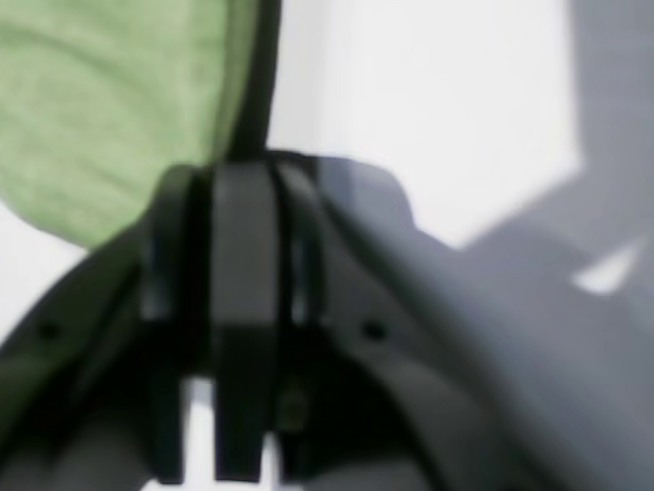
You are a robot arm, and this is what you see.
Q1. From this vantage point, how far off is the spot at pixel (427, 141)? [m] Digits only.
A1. 0.097

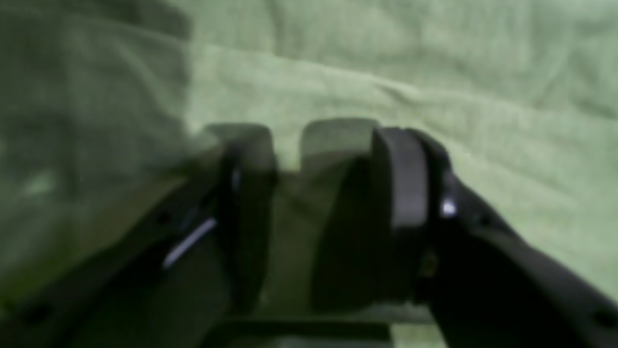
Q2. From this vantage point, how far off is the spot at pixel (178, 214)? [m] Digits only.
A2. 0.086

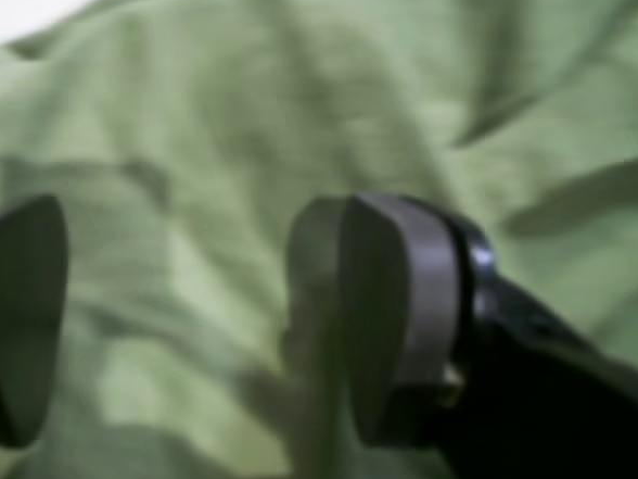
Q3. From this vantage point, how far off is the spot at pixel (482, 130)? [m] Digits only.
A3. 0.165

